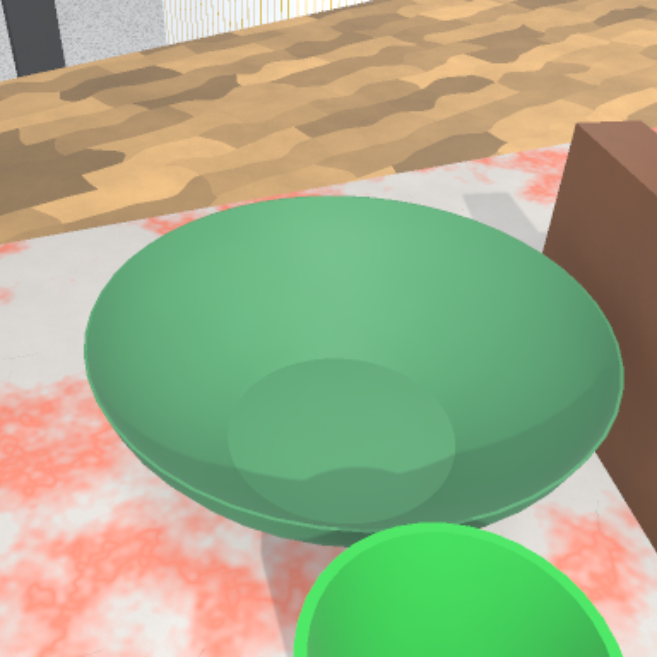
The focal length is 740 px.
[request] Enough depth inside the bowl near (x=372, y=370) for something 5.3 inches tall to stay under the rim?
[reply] No
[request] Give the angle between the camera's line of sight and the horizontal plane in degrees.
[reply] 38 deg
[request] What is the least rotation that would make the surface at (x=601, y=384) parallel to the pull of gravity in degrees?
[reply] 25 deg
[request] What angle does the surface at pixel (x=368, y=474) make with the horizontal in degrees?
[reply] 0 deg
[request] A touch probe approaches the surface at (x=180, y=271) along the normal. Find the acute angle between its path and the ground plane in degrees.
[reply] 31 deg
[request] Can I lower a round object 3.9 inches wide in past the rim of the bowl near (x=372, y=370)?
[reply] Yes
